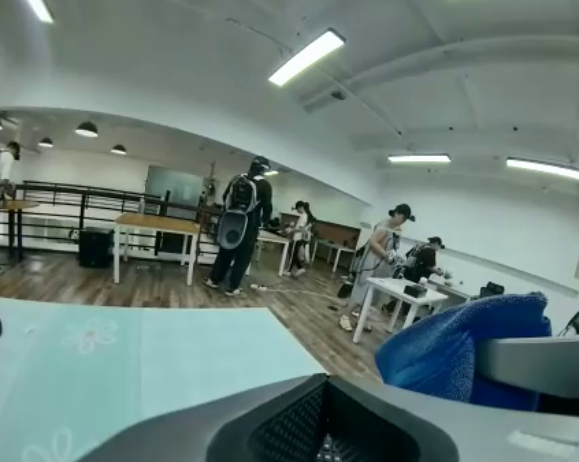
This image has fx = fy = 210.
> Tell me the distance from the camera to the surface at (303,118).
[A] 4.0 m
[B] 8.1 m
[A]
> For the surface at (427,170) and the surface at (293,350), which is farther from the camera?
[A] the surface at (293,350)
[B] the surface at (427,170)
[B]
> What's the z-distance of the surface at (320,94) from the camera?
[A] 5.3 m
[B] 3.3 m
[B]
